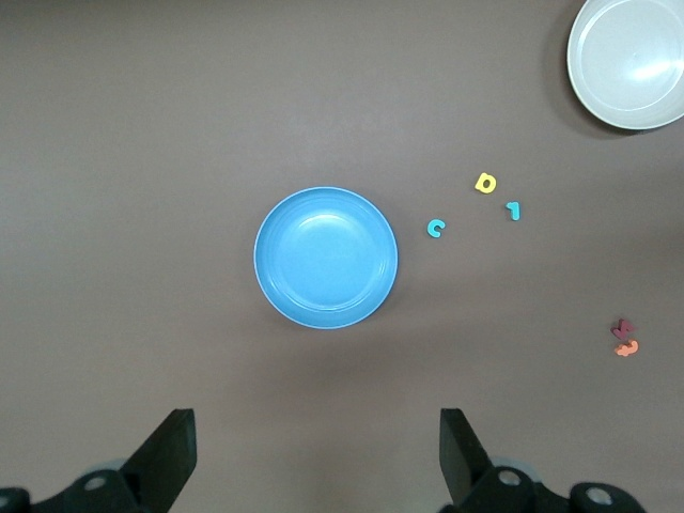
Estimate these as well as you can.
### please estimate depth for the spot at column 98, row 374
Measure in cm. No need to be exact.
62 cm

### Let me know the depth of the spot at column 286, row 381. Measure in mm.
619 mm

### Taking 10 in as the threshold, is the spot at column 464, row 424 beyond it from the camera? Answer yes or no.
no

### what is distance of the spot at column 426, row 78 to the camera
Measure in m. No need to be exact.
0.56 m

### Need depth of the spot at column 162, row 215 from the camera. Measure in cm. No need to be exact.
59 cm

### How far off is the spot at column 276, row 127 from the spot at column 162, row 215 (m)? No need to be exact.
0.20 m

